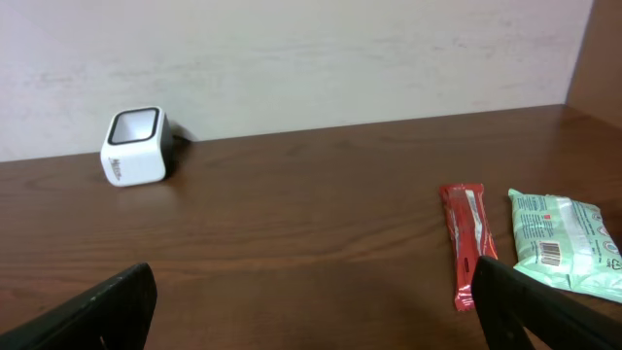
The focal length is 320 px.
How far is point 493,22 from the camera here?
0.56 m

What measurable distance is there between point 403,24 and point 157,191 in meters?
0.49

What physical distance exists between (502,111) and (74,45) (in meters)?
0.80

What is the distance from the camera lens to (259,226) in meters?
0.38

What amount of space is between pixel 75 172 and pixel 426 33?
2.191 feet

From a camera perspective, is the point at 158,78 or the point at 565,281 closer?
the point at 565,281

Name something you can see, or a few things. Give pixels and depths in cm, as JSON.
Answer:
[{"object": "red bar", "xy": [466, 242], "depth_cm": 30.5}, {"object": "scanner", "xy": [135, 147], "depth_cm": 45.1}]

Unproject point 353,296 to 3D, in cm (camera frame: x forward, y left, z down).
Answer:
(28.5, -4.1, 11.1)

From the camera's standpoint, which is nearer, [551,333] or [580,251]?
[551,333]

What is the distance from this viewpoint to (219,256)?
343 millimetres

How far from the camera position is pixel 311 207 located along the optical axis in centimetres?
40.8

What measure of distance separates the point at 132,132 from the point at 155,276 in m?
0.26

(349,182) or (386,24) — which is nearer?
(349,182)

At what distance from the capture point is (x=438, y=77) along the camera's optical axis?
1.969ft

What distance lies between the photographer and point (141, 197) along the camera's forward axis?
0.46 m

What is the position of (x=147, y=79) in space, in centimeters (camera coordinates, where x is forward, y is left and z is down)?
(56.0, 28.7, -16.9)

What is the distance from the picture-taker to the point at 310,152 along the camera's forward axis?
0.55 meters

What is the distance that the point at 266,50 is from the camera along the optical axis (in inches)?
21.70
